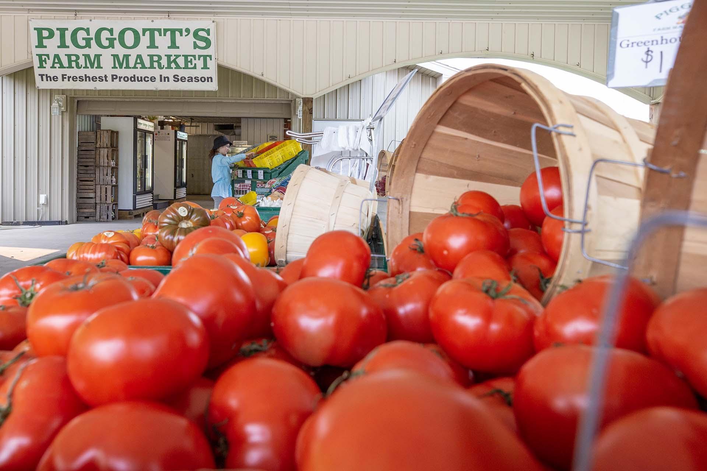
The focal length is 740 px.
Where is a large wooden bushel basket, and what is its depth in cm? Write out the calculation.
Pixel: (503, 159)
Edges: (408, 136), (641, 185)
Apparent span = √((641 − 408)² + (185 − 136)²) = 238 px
Real span ≈ 37.0 cm
Depth = focal length × real span ÷ apparent span = 740 × 37.0 ÷ 238 = 115.0 cm
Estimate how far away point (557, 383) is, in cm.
90.6
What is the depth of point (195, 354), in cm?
94.2
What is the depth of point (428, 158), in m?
1.210
